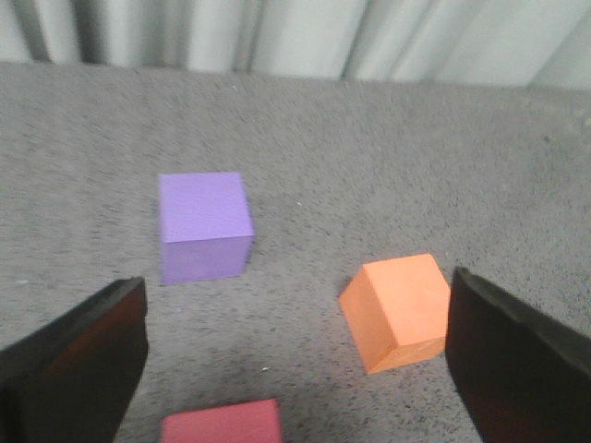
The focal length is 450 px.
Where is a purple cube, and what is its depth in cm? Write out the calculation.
Location: (206, 223)
Opposite edges: (205, 173), (208, 278)
Apparent size = sqrt((208 - 205)^2 + (278 - 173)^2) = 105 px
Real size: about 8.2 cm
Depth = focal length * real size / apparent size = 450 * 8.2 / 105 = 35.1 cm
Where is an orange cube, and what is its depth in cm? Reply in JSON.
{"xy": [394, 304], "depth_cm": 31.2}
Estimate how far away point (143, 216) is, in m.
0.382
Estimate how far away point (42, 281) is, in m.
0.329
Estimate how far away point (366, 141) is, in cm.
51.1
